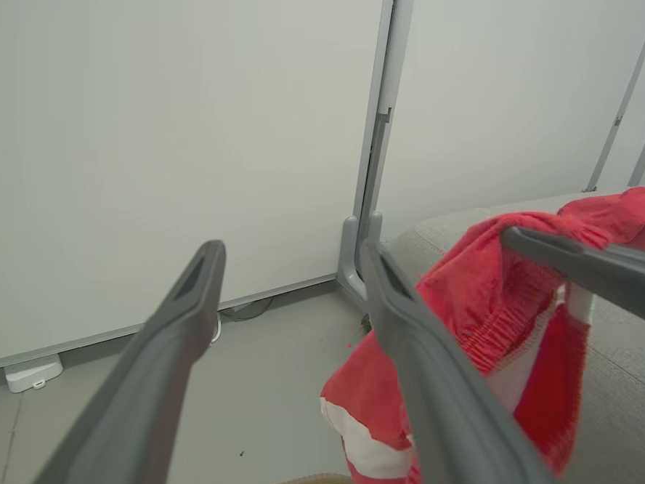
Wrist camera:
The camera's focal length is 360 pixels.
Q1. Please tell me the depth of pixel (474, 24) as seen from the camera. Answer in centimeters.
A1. The camera is 77.8 cm from pixel (474, 24).

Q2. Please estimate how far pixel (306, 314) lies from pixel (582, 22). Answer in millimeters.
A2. Roughly 1054 mm.

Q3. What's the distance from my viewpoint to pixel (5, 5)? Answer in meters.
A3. Approximately 0.404 m.

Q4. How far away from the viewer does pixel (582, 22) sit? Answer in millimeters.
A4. 920 mm from the camera.

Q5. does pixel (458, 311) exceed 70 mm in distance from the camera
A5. yes

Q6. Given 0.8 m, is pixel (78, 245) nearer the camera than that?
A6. yes

